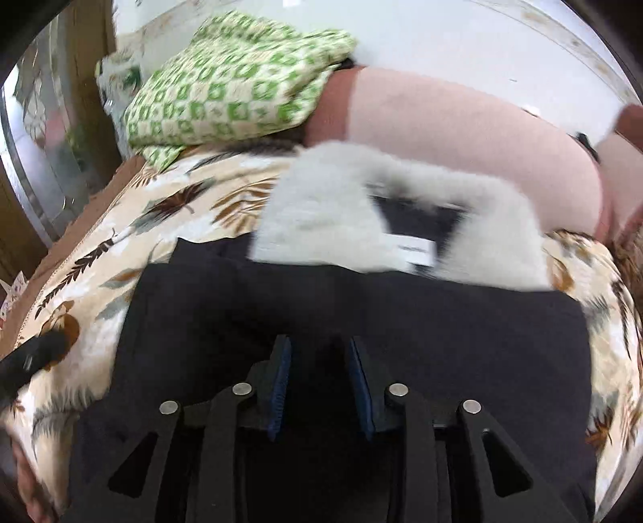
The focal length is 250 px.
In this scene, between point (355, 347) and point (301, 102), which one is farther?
point (301, 102)

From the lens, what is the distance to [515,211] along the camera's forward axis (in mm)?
199

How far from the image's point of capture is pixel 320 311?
0.438 ft

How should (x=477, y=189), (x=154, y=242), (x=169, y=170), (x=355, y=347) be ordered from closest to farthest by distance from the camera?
(x=355, y=347), (x=477, y=189), (x=154, y=242), (x=169, y=170)

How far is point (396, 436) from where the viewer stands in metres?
0.061

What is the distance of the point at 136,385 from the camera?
0.116m

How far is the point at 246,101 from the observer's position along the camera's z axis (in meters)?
0.310

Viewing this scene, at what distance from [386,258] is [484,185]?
0.543 ft

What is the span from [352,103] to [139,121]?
1.576ft

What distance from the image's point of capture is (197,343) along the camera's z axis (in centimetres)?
12.4

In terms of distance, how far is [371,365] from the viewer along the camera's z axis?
0.290 ft

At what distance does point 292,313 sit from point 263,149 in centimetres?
43.3

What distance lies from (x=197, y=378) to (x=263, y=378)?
6.4cm

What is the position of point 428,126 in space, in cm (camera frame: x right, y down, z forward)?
(19.3, -26.2, 34.1)

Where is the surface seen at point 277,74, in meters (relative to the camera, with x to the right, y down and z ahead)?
(-0.061, -0.313, 0.284)

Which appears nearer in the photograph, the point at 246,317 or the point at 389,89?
the point at 246,317

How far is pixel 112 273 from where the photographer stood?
262 mm
